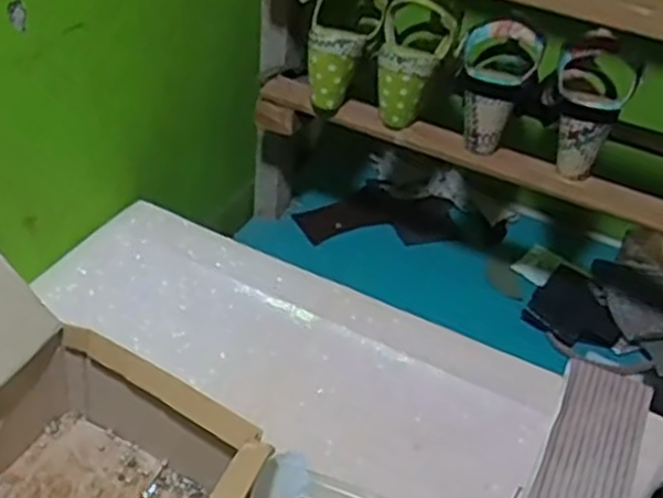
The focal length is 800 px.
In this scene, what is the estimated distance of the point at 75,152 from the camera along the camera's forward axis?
81.4 cm

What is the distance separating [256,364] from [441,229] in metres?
0.510

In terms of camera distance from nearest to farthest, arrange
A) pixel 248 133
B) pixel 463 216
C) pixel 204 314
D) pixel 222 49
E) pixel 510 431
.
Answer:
pixel 510 431
pixel 204 314
pixel 222 49
pixel 248 133
pixel 463 216

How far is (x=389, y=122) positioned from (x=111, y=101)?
0.994 ft

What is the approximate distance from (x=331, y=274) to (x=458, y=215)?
0.748 feet

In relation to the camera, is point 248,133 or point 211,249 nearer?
point 211,249

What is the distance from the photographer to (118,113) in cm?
86.1

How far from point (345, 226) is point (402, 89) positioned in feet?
1.161

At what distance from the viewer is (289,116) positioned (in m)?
0.970

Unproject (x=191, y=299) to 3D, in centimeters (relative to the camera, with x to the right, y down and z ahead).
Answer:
(-14.4, 5.2, 81.7)

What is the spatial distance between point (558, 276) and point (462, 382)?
0.398 metres

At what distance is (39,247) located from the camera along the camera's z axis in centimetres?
81.2

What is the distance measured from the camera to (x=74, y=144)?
802mm

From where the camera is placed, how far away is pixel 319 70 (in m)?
0.883

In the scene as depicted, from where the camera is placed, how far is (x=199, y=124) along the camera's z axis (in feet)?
3.327

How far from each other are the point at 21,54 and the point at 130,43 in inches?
6.08

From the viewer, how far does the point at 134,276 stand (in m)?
0.832

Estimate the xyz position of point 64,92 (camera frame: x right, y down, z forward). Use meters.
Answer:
(-0.254, -0.149, 0.757)

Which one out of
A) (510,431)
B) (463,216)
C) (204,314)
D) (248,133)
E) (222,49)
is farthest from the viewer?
(463,216)

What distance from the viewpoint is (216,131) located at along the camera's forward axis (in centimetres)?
105.3

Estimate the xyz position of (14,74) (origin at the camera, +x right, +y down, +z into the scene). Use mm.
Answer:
(-279, -153, 700)

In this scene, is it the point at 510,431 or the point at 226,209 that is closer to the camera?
the point at 510,431

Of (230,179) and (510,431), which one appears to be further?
(230,179)
